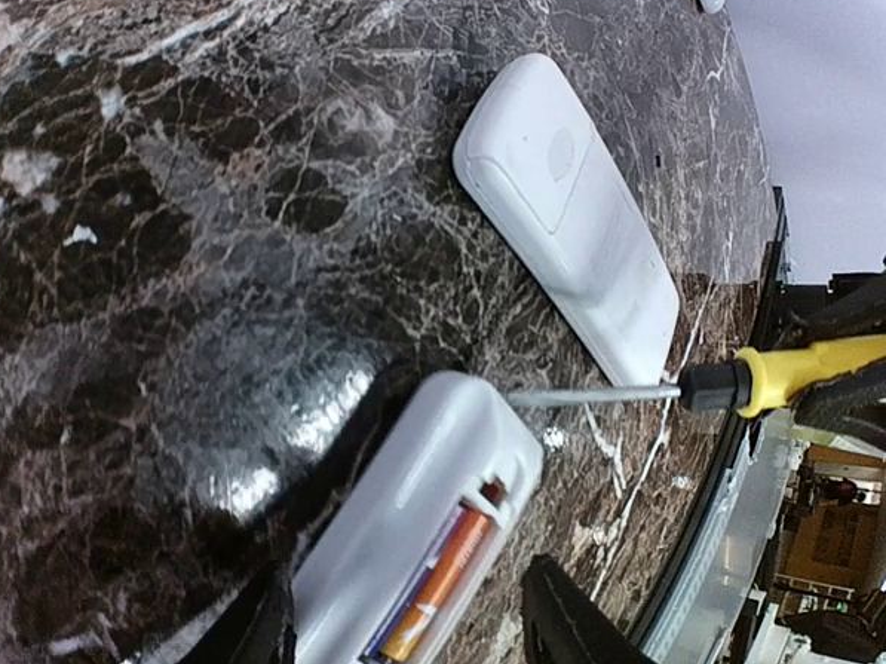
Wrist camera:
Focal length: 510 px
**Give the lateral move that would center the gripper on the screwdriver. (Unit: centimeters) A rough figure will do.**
right by 9

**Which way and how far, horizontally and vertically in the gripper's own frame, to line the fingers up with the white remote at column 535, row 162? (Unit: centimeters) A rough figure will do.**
right by 3, then up by 7

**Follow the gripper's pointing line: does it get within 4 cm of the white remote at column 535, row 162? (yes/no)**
No.

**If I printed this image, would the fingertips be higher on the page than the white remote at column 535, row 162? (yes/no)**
No.

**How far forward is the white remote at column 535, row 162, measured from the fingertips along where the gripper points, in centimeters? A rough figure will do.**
7

